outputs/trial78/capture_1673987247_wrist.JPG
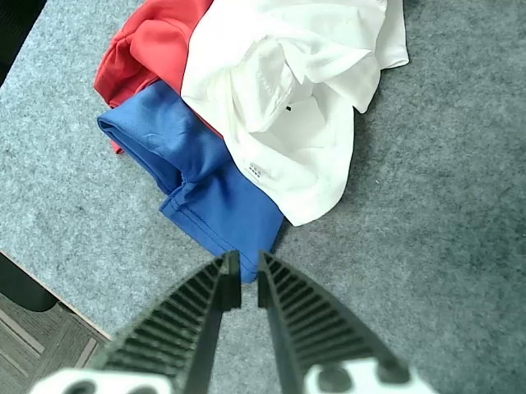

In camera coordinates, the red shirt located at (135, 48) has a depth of 10.6 in.
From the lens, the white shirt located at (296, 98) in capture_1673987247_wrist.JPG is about 9.5 in away.
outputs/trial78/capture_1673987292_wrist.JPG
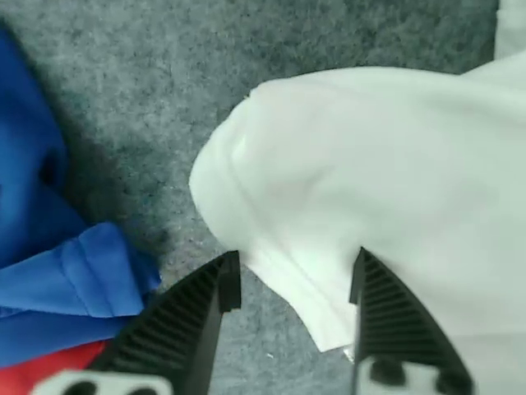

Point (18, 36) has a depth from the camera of 5.2 in.
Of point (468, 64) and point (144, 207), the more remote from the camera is point (144, 207).
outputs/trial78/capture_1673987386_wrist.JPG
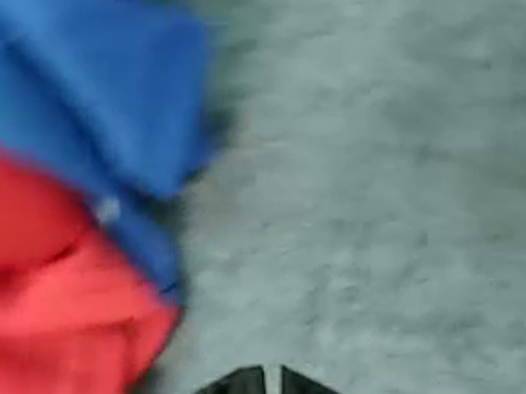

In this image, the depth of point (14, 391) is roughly 8.7 in.
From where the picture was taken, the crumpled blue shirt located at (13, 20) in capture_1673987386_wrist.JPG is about 7.8 in away.
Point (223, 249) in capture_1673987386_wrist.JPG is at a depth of 9.6 in.
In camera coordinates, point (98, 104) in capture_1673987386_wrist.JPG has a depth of 8.2 in.
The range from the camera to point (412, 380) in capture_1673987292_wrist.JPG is 2.8 in.
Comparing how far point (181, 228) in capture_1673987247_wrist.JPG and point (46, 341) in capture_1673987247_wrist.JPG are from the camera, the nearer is point (181, 228) in capture_1673987247_wrist.JPG.
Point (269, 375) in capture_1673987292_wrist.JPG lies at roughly 7.5 in from the camera.
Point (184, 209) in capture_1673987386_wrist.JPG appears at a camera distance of 9.7 in.
